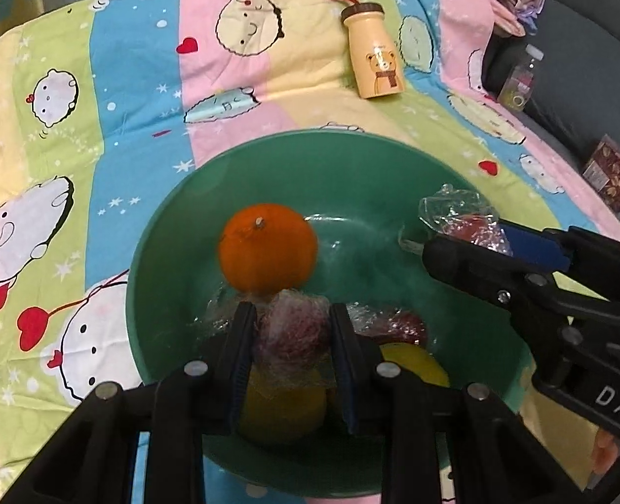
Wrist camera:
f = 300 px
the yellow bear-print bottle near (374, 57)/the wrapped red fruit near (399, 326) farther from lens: the yellow bear-print bottle
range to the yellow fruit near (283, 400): 125 mm
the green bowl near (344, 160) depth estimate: 203 mm
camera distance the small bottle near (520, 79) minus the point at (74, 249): 222 mm
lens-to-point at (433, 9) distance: 381 mm
